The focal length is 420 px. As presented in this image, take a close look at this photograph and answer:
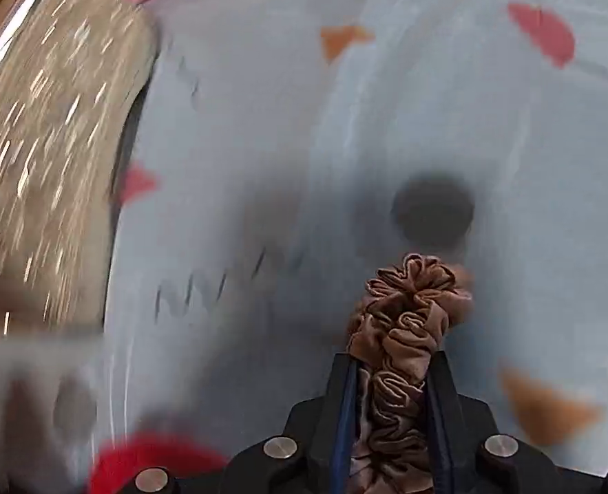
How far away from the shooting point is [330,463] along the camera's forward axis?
0.074m

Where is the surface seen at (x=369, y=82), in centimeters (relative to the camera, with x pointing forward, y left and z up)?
(15.4, -2.3, 6.4)

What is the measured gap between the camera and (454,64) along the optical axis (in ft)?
0.468

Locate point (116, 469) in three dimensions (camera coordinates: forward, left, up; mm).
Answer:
(139, 79, -85)

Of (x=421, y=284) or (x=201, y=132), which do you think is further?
(x=201, y=132)

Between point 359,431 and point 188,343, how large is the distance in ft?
0.245

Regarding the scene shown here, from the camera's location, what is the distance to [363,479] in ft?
0.320

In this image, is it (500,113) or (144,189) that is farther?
(144,189)

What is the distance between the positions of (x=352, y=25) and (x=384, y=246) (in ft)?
0.334

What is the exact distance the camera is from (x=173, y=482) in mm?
72

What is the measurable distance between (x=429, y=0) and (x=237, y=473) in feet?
0.603

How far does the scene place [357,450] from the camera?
100 millimetres

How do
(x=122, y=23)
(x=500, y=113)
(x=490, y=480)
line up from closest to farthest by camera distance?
(x=490, y=480) → (x=500, y=113) → (x=122, y=23)

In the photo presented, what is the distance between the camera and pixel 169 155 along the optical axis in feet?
0.597

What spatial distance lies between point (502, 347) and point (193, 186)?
13.1cm

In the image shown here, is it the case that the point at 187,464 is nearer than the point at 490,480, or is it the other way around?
the point at 490,480

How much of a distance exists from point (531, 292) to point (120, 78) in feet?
0.635

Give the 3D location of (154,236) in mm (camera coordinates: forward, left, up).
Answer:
(170, 63, 5)

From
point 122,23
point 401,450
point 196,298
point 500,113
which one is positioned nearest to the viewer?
point 401,450

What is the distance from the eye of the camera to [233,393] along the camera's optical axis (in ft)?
0.445

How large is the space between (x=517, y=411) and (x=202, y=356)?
0.105 m

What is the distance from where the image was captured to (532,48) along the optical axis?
0.434ft

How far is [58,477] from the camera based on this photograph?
0.155 metres
